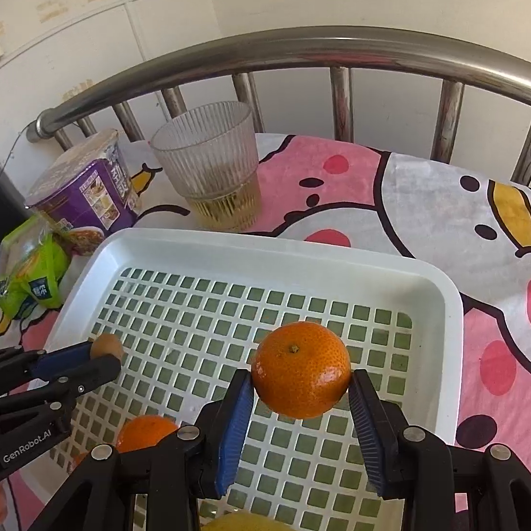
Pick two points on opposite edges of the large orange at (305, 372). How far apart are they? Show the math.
Physical span ≈ 3.8 cm
Endpoints: (262, 341), (340, 399)
Apparent span = √((340 - 262)² + (399 - 341)²) = 97 px
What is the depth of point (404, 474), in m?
0.063
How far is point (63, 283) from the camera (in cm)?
25.1
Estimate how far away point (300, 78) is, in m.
0.317
